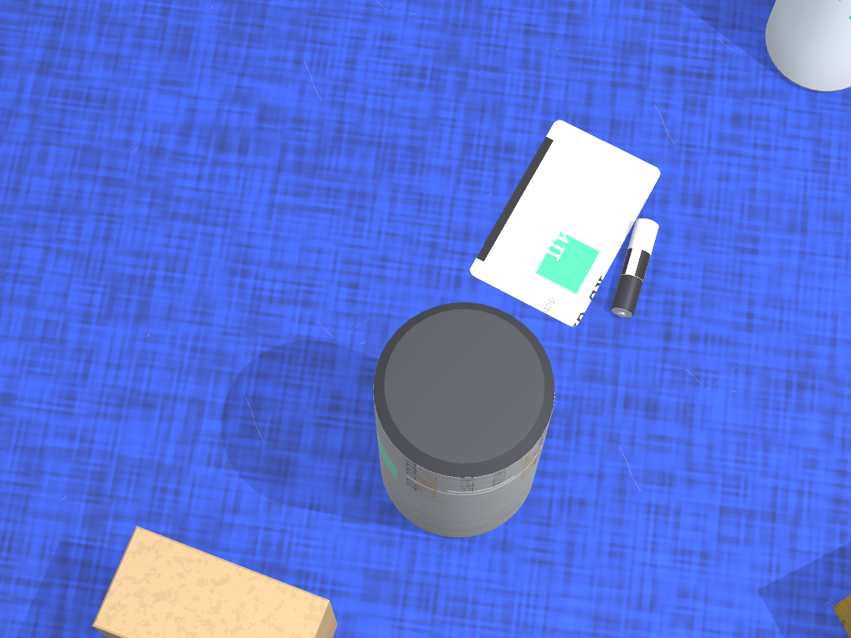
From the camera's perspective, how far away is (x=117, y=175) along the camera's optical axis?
0.778m

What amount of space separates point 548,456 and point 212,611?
16.8cm

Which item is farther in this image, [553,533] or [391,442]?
[553,533]

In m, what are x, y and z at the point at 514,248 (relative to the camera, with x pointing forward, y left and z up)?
(0.767, -0.040, 0.031)

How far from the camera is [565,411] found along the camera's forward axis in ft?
2.441

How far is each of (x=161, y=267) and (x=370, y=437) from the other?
0.399ft

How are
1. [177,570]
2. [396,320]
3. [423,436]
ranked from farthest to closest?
[396,320] → [177,570] → [423,436]

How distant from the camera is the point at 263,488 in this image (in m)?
0.733

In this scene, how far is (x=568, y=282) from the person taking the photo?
76.2 centimetres

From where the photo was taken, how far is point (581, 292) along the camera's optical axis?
760mm

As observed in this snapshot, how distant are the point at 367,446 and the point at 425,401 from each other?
0.125 meters

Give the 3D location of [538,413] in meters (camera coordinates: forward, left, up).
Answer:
(0.618, -0.040, -0.034)

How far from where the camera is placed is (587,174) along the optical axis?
778mm

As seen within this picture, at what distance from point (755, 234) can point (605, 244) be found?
0.067 meters

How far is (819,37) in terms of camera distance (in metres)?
0.745

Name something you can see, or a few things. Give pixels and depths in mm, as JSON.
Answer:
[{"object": "card", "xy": [565, 223], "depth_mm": 771}]

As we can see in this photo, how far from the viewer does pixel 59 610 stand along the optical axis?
717mm

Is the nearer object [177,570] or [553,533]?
[177,570]
